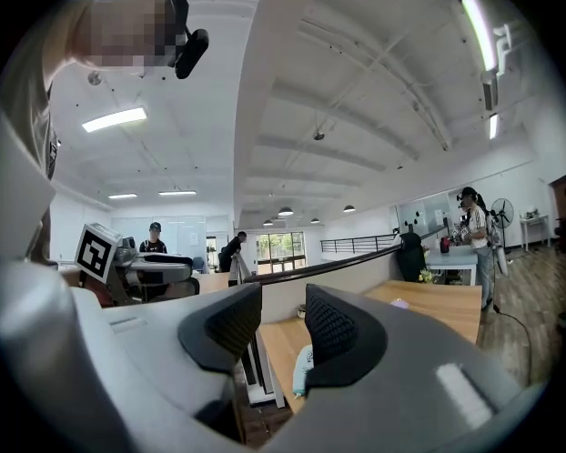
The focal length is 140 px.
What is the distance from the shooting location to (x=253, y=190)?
5.540 m

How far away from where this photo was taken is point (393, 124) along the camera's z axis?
2319mm

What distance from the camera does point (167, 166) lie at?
3.329 m

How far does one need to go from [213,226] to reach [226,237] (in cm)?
69.9

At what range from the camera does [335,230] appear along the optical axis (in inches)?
309.44

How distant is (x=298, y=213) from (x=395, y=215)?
510.2 cm

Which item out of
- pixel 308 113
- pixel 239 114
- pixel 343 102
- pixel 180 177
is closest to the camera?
pixel 239 114

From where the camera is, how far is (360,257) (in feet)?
3.548

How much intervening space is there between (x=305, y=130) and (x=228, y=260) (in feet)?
11.972

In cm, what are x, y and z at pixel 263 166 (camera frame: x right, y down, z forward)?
(-64.7, -199.7, 427.3)

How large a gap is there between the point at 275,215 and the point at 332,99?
6279 millimetres

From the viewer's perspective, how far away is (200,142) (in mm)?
2800

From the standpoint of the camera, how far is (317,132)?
2015mm

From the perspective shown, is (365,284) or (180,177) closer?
(365,284)

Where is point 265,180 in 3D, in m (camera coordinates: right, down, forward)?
(-0.667, -1.723, 4.962)

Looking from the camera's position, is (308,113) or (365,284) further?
(308,113)

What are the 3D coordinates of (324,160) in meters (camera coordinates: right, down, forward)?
(1.392, -2.202, 4.218)

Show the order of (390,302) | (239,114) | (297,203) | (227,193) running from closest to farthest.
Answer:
(390,302) < (239,114) < (227,193) < (297,203)

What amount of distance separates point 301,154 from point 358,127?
1741 mm

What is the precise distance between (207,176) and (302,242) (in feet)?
20.622

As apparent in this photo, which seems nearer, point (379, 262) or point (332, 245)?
point (379, 262)

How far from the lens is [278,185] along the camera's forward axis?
5423 mm

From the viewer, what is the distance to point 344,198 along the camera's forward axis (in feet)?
22.711
